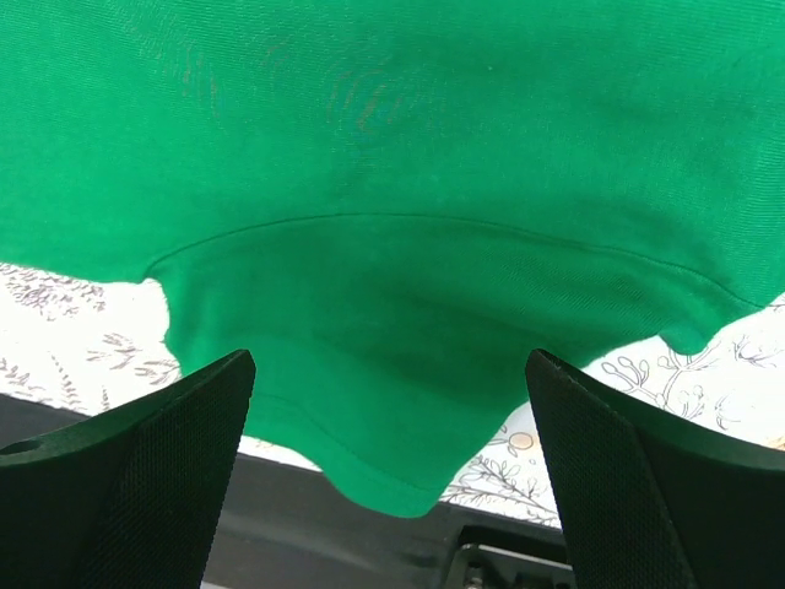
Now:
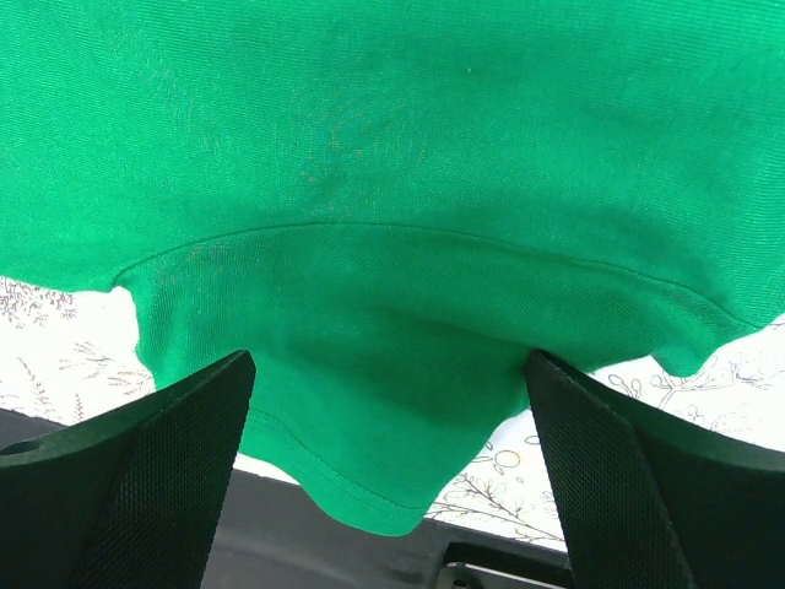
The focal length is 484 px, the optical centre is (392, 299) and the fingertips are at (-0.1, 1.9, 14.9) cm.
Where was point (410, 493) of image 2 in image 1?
[427, 475]
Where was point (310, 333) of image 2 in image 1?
[334, 320]
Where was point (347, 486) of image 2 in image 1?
[366, 470]
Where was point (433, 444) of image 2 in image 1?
[450, 428]
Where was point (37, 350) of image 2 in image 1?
[66, 342]
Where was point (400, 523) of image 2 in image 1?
[417, 504]
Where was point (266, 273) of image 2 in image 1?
[294, 262]
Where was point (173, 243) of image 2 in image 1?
[205, 235]
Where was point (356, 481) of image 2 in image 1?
[375, 465]
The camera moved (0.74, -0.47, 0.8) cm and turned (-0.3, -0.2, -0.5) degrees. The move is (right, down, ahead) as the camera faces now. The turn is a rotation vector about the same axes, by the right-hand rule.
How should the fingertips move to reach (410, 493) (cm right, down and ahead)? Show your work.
Match in image 1: (427, 475)
Lens distortion: small
Without the rotation = (427, 475) rotated by (0.3, 0.2, 0.5) degrees = (427, 472)
Parallax in y = 472 − 493 = -21 px
Pixels from centre = 472 − 299 = 173 px
Depth = (focal length × move down − pixels from centre × move ahead) / parallax = (484 × (-0.47) − 173 × 0.8) / (-21) = (-227.48 − 138.4) / (-21) = -365.88 / (-21) = 17.4 cm
Right of the camera = (x − centre x) × depth / focal length = (410 − 392) × 17.4 / 484 = 0.6 cm
Down from the camera = (y − centre y) × depth / focal length = (493 − 299) × 17.4 / 484 = 7.0 cm
Offset = (right, down, depth) − fingertips = (0.6, 7.0, 17.4) − (-0.1, 1.9, 14.9) = (0.7, 5.1, 2.5) cm
Between the fingers? no
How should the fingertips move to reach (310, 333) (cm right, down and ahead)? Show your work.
Match in image 1: (334, 320)
Lens distortion: small
Without the rotation = (334, 320) rotated by (0.3, 0.2, 0.5) degrees = (336, 317)
Parallax in x = 336 − 310 = 26 px
Pixels from centre = 336 − 392 = -56 px
Depth = (focal length × move right − pixels from centre × move ahead) / parallax = (484 × 0.74 − (-56) × 0.8) / 26 = (358.16 − (-44.8)) / 26 = 402.96 / 26 = 15.5 cm
Right of the camera = (x − centre x) × depth / focal length = (310 − 392) × 15.5 / 484 = -2.6 cm
Down from the camera = (y − centre y) × depth / focal length = (333 − 299) × 15.5 / 484 = 1.1 cm
Offset = (right, down, depth) − fingertips = (-2.6, 1.1, 15.5) − (-0.1, 1.9, 14.9) = (-2.5, -0.8, 0.6) cm
Between the fingers? maybe
